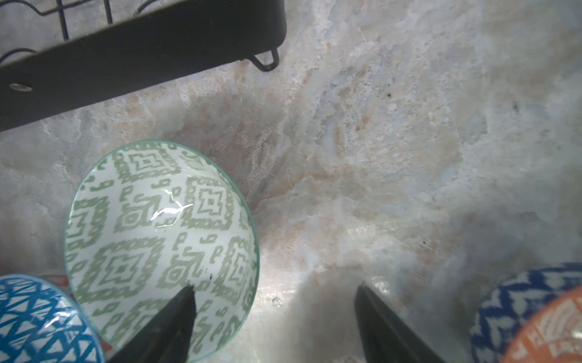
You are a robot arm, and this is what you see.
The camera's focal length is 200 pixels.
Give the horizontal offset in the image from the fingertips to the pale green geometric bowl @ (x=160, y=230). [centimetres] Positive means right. -9.1
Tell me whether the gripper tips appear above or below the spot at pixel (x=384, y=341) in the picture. above
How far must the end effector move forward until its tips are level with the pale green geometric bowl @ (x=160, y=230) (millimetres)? 71
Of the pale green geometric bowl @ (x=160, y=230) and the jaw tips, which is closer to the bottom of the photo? the jaw tips
